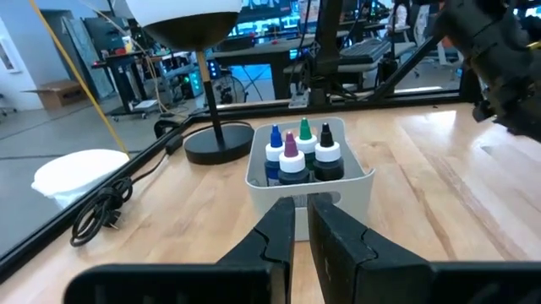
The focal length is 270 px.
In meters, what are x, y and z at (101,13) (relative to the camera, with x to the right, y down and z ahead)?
(-2.519, -2.092, 3.991)

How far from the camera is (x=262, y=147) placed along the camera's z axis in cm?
42.1

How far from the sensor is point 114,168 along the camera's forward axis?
44.88 inches

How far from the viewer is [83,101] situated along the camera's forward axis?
5.00 metres

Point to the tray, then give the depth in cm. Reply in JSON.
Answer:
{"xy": [301, 221], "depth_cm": 30.3}

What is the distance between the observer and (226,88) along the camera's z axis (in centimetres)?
349.6

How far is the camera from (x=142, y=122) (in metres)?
3.67

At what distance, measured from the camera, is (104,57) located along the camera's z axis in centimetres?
370.1

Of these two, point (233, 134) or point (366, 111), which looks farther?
point (366, 111)

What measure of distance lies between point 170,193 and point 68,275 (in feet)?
0.57

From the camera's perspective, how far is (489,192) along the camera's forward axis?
34.9 cm

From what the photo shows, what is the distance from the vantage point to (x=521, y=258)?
258 mm

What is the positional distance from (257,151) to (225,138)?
206mm

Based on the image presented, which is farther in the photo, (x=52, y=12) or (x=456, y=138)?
(x=52, y=12)

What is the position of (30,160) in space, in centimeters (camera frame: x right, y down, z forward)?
(-263.0, 5.7, 293.2)

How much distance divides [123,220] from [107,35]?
13.763 ft

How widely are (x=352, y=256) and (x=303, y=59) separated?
27.10 inches

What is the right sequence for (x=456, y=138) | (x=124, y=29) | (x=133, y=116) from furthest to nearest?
(x=133, y=116) > (x=124, y=29) > (x=456, y=138)
